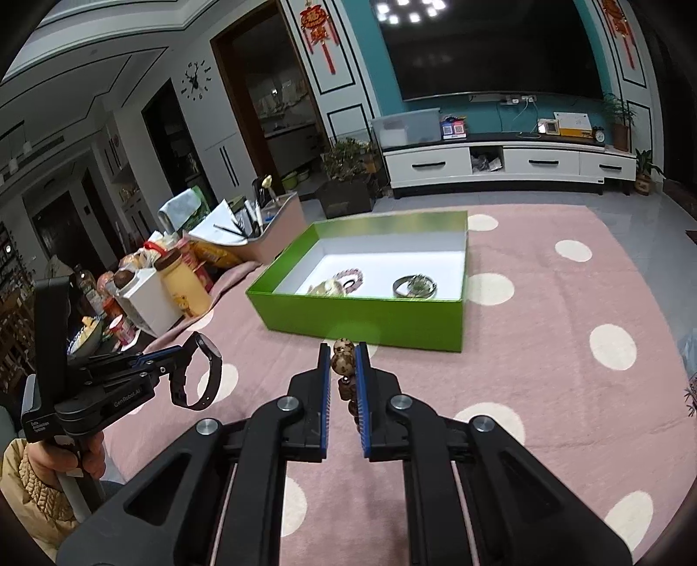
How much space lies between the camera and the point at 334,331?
1.060 feet

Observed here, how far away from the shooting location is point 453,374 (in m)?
0.245

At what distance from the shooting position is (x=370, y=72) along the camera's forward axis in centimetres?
160.0

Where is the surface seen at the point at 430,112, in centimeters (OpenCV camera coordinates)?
(55.6, -111.0, 142.4)

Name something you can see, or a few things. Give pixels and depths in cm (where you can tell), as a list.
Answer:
- beaded bracelet (349, 277)
- watch (205, 375)
- silver bangle (414, 285)
- brown bead bracelet (342, 364)
- open green box (362, 316): 28.3 cm

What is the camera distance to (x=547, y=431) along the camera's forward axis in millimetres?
155

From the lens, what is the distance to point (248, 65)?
9.604ft

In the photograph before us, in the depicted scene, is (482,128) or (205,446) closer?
(205,446)

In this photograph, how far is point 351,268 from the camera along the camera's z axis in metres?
0.460

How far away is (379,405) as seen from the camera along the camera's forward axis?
0.075m

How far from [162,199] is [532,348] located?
4.193 m

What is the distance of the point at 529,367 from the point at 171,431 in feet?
1.437

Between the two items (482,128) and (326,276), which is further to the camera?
(482,128)

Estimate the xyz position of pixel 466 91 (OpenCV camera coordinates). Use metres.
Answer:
(0.874, -1.377, 1.414)

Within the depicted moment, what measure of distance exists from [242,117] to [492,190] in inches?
95.45

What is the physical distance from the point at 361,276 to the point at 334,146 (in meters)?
2.040

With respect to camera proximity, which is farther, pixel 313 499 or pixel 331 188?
pixel 331 188

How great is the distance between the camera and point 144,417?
29.0 cm
